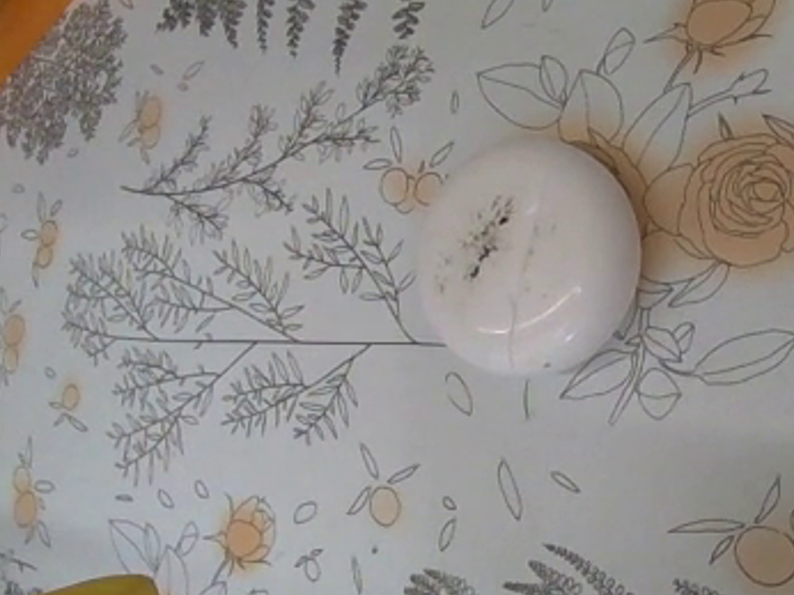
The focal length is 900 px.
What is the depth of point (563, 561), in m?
0.186
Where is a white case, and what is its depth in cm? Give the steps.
Location: (528, 258)
Endpoints: (527, 136), (527, 375)
Size in the image = 375 - 136 = 239 px
True size ≈ 4.8 cm
Depth = focal length · true size / size in the image = 900 · 4.8 / 239 = 18.1 cm
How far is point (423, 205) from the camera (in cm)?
21.8
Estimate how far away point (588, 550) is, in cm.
18.4
